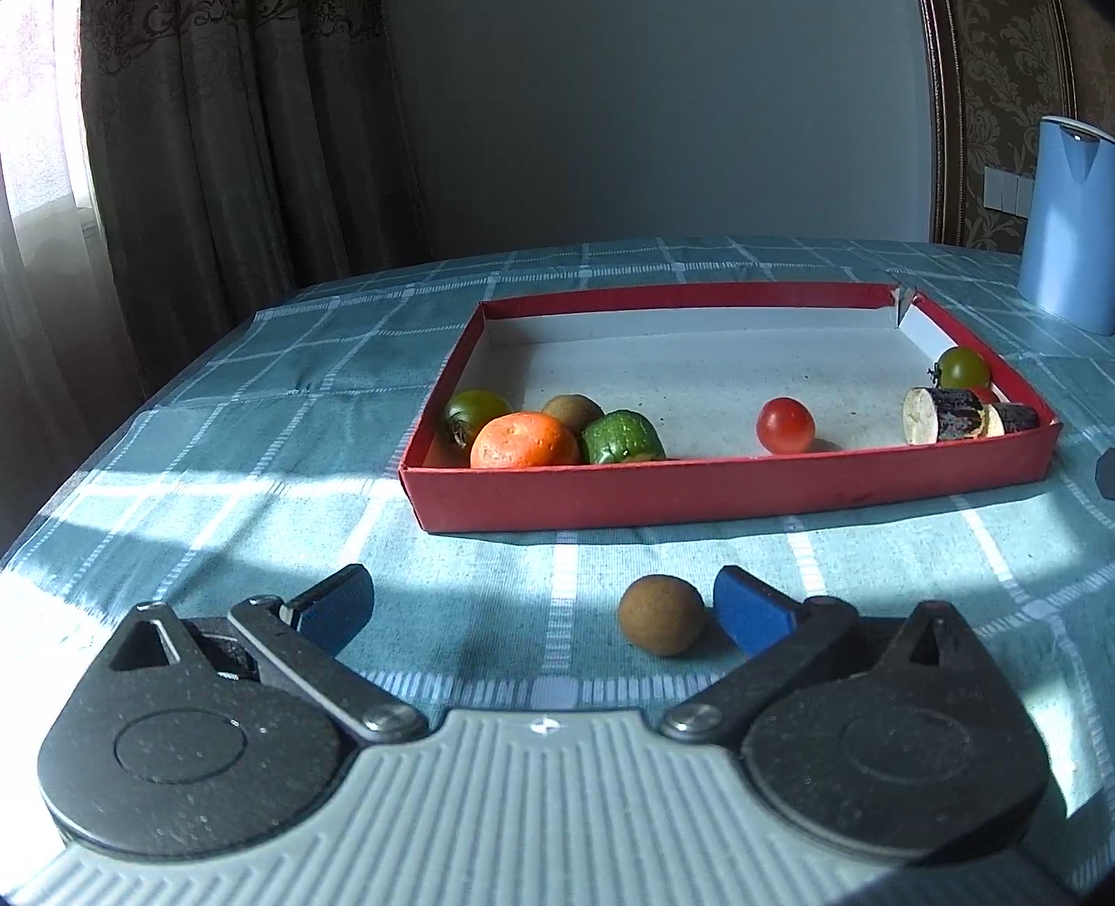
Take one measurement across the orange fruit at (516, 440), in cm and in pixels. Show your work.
Actual span ≈ 4.0 cm
Endpoints: (474, 440), (575, 440)
Apparent span = 575 − 474 = 101 px
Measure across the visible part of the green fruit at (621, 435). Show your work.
Actual span ≈ 3.0 cm
Endpoints: (583, 439), (656, 433)
Apparent span = √((656 − 583)² + (439 − 433)²) = 73 px
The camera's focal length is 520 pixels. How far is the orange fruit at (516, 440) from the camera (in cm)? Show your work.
Distance = focal length × actual span ÷ apparent span = 520 × 4.0 ÷ 101 = 20.6 cm
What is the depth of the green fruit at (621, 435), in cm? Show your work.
Distance = focal length × actual span ÷ apparent span = 520 × 3.0 ÷ 73 = 21.4 cm
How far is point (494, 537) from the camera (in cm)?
20.6
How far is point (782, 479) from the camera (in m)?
0.18
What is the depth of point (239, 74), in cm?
60.1
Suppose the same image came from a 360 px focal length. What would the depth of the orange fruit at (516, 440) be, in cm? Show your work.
Distance = focal length × actual span ÷ apparent span = 360 × 4.0 ÷ 101 = 14.3 cm
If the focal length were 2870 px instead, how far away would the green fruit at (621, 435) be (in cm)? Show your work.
Distance = focal length × actual span ÷ apparent span = 2870 × 3.0 ÷ 73 = 117.9 cm
